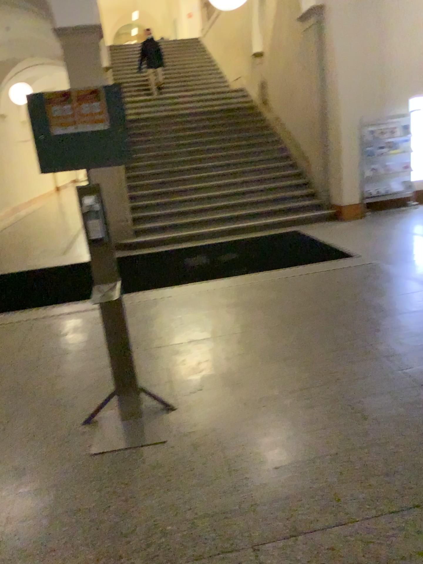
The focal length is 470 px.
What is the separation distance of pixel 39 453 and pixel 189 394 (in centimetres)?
89

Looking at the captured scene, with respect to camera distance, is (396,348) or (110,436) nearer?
(110,436)

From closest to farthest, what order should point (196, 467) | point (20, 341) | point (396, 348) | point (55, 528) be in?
point (55, 528) → point (196, 467) → point (396, 348) → point (20, 341)

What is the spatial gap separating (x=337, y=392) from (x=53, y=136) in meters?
2.10

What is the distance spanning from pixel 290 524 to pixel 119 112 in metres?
2.10

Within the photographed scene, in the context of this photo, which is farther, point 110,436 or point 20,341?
point 20,341

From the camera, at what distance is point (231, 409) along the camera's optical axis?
264 cm

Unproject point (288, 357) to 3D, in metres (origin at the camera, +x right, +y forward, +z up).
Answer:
(0.53, 3.18, -0.55)

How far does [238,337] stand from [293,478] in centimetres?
158

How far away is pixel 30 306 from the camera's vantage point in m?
4.84

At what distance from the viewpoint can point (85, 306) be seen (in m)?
4.69

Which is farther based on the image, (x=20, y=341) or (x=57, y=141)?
(x=20, y=341)

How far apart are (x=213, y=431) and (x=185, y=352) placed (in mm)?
1014

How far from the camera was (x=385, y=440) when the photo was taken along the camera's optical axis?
2.22 m

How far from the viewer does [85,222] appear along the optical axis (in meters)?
2.35

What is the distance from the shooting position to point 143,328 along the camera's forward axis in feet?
12.9

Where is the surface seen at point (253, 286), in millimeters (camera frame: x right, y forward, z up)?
(435, 4734, -108)

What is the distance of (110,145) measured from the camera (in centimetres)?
246

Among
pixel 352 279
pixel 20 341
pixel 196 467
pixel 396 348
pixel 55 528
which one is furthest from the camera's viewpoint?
pixel 352 279

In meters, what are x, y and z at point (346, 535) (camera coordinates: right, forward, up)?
(0.51, 1.74, -0.97)

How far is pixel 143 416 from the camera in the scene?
2643mm

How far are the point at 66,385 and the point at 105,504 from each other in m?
1.24

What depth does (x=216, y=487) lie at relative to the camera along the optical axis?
2061 mm
